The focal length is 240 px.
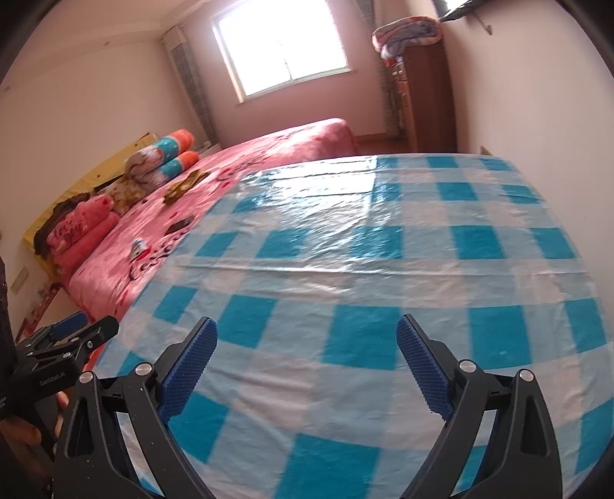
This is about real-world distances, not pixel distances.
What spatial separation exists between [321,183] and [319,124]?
1.329m

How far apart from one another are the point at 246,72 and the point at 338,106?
1278mm

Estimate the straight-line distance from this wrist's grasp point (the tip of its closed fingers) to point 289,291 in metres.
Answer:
0.099

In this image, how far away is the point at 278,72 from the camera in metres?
2.187

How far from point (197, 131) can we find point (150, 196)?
1638 millimetres

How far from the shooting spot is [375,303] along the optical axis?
190mm

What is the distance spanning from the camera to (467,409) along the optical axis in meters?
0.046

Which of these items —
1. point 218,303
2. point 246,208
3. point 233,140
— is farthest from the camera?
point 233,140

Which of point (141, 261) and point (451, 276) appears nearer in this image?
point (451, 276)

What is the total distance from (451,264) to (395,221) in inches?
3.55

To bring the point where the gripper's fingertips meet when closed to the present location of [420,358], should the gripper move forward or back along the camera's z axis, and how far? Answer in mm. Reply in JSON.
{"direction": "back", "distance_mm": 46}

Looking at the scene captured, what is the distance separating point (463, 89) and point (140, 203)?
2.369 metres

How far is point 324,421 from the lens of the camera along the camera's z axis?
12.7 centimetres

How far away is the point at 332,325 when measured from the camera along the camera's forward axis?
0.608 ft

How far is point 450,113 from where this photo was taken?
1136 millimetres

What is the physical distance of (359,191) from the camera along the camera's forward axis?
0.337 m

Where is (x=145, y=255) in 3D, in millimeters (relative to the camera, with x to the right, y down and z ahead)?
(-571, 3, 684)

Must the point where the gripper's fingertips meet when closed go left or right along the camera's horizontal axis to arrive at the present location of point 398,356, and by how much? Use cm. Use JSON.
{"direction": "right", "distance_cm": 6.3}

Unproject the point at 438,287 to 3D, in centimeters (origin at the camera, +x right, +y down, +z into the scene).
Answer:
(11.2, 2.9, 18.2)

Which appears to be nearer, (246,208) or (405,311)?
(405,311)

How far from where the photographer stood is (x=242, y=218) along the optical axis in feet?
1.210

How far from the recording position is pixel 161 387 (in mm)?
60

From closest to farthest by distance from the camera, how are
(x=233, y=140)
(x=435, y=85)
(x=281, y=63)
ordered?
(x=435, y=85) → (x=281, y=63) → (x=233, y=140)

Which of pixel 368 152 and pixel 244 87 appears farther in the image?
pixel 244 87

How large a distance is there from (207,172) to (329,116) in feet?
5.796

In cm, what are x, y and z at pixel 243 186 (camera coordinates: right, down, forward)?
(-14.2, -14.5, 48.0)

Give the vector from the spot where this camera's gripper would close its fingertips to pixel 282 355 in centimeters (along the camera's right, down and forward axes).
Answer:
(-2.2, 4.3, 4.6)
